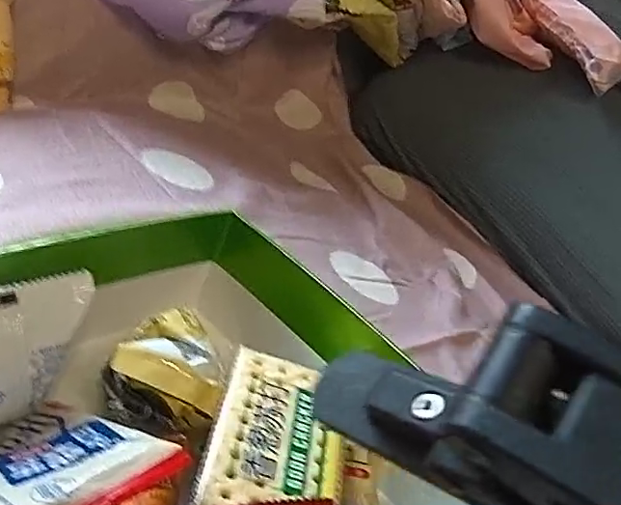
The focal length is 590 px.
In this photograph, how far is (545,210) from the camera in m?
0.738

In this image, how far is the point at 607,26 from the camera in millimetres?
768

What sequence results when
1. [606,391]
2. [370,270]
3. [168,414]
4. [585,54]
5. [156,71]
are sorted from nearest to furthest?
[606,391] < [168,414] < [370,270] < [156,71] < [585,54]

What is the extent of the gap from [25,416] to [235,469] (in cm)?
8.7

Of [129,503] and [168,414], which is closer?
[129,503]

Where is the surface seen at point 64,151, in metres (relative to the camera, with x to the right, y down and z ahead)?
(-0.198, -0.091, 0.457)

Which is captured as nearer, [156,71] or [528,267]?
[156,71]

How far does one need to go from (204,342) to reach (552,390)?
20.5 cm

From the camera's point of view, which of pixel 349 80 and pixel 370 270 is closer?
pixel 370 270

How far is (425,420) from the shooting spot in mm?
98

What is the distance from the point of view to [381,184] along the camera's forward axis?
2.474 feet

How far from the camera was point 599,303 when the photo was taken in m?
0.685

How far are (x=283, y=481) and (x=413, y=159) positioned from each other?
675 millimetres

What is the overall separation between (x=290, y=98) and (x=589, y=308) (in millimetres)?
475

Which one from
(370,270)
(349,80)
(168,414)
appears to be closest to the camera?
(168,414)

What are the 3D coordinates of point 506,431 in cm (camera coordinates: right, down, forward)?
(2.5, 2.1, 6.9)

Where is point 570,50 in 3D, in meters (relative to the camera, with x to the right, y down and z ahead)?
(0.377, -0.304, 0.763)

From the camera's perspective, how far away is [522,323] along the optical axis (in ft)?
0.222

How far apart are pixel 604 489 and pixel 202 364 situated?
0.203 m

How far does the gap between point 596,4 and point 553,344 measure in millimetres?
1018

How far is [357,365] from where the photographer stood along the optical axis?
126mm

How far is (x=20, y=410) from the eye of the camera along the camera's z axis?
202 mm

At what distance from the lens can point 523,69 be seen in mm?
810
